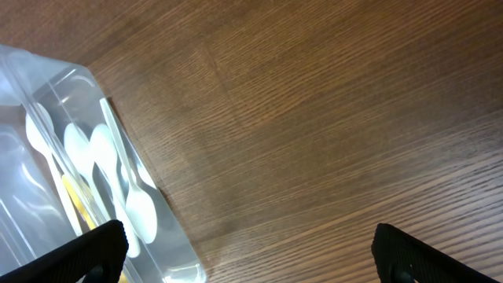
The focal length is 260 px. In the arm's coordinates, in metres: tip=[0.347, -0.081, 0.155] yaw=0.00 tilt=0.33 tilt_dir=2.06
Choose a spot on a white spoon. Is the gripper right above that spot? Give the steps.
White spoon: at (104, 152)
Spot straight below the gripper: (276, 153)
Offset right in the image ≈ -0.196 m
Offset up in the image ≈ -0.005 m
Image right, in the arm's axes = (cos(yaw), sin(yaw)) = (cos(0.00), sin(0.00)) = (1.000, 0.000)
Image up, in the arm's axes = (-sin(yaw), cos(yaw)) = (0.000, 1.000)
Move = offset right · image right + offset up · image up = -0.196 · (1.000, 0.000) + (-0.005) · (0.000, 1.000) = (-0.196, -0.005) m
Goal = tip + move = (0.347, -0.081) + (-0.196, -0.005) = (0.151, -0.086) m
Distance to move = √((-0.196)² + (-0.005)²) = 0.196 m
Lined up (within 0.02 m)? 0.196 ≥ 0.02, so no
